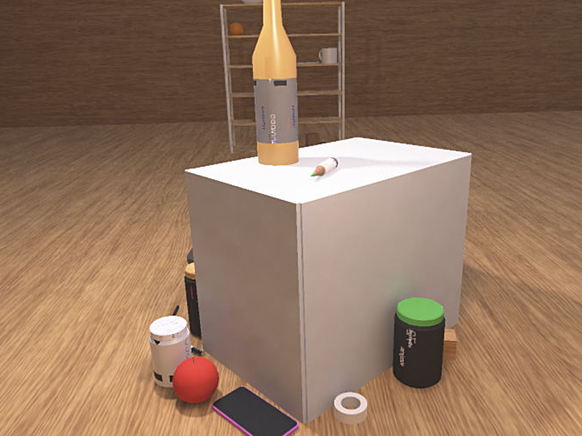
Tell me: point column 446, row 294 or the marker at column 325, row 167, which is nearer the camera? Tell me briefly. The marker at column 325, row 167 is in front.
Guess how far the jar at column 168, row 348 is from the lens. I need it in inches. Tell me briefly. It's about 33.9in away.
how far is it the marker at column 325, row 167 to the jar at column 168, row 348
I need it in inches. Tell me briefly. 15.8in
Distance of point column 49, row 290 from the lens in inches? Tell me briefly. 50.7in, roughly.
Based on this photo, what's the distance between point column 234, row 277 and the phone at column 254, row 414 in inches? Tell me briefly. Around 8.7in, point to point.
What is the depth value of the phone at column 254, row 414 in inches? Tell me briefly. Around 31.7in.
